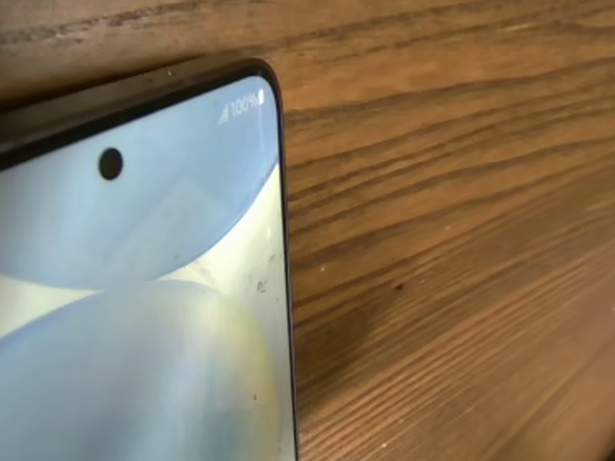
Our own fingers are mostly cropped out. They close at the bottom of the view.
hand-frame displacement to the phone at <68, 399>: 4.4 cm to the left, 1.7 cm up, 0.9 cm back
